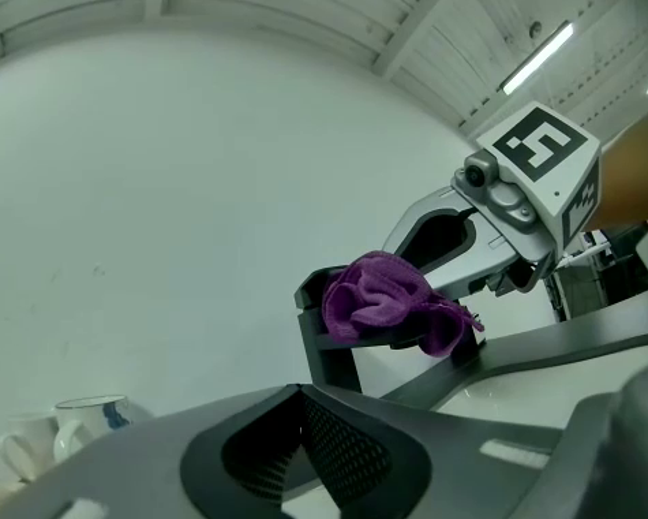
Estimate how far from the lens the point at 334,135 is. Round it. Roughly 57 cm.
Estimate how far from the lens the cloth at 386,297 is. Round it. Roughly 13 cm.
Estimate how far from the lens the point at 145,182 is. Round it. Roughly 26 cm.
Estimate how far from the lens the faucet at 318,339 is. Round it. Roughly 21 cm.
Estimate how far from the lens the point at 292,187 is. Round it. Roughly 40 cm.
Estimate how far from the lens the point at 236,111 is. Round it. Roughly 44 cm.
